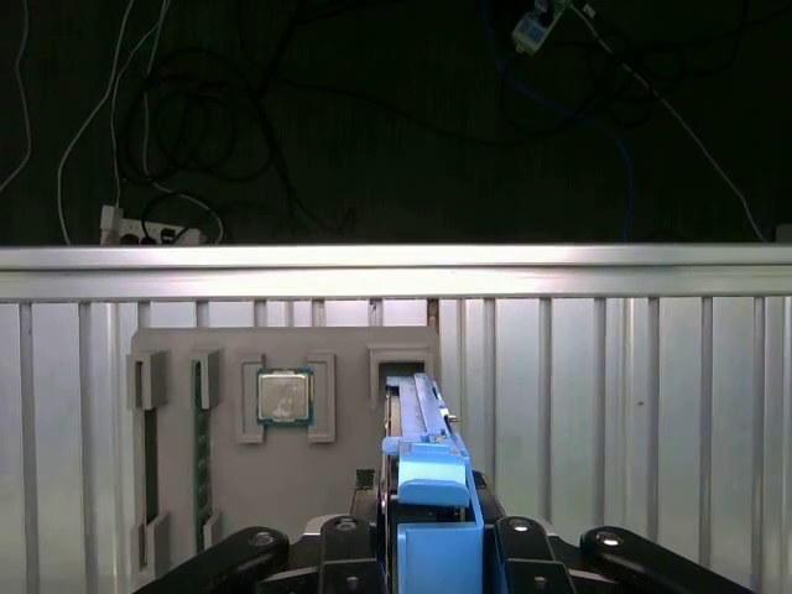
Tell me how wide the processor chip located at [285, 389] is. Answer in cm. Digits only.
3
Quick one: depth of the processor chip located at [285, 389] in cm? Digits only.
32
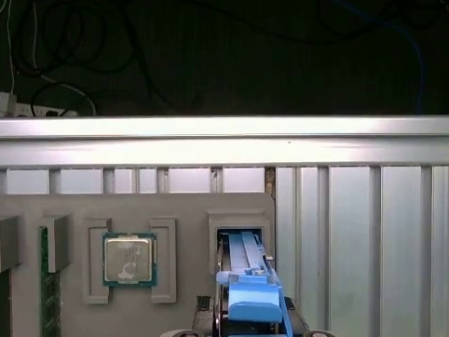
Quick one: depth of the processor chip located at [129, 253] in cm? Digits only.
25
